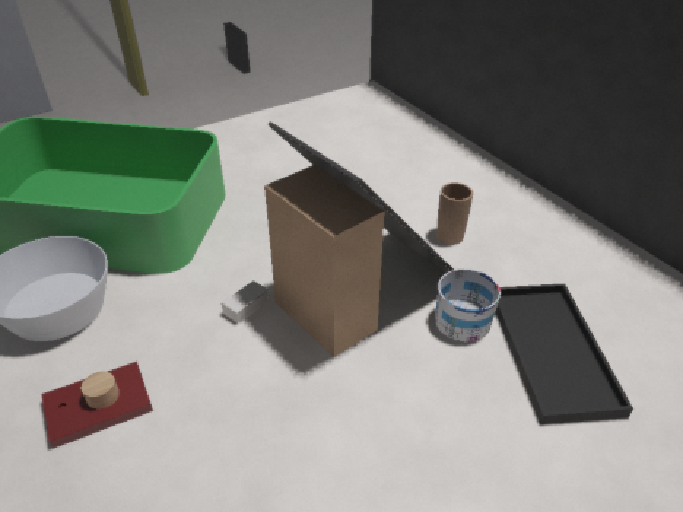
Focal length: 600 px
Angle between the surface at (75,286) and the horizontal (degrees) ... 0
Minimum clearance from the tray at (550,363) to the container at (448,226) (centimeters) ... 9.0
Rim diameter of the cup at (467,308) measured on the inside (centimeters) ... 5.6
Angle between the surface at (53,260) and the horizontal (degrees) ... 72
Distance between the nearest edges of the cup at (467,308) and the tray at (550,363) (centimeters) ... 0.8
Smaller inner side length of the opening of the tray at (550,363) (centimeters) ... 7.2
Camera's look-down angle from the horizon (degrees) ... 40
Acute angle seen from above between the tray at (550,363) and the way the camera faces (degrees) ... 5
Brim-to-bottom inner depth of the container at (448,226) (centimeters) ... 6.0
